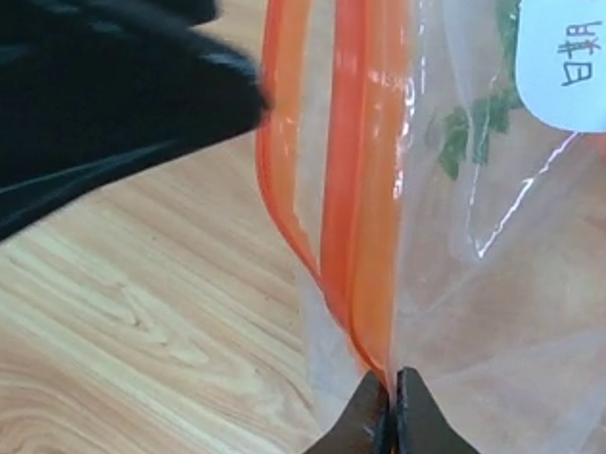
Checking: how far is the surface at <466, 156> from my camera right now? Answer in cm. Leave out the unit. 28.5
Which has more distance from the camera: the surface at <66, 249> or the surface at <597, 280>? surface at <66, 249>
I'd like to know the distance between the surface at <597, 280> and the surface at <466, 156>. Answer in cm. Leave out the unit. 6.9
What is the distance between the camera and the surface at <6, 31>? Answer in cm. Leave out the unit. 9.4
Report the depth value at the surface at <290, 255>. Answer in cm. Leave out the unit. 30.1
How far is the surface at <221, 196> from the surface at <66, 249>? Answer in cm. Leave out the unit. 7.3
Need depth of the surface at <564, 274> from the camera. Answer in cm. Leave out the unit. 26.5
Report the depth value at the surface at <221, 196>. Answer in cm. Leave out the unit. 31.5
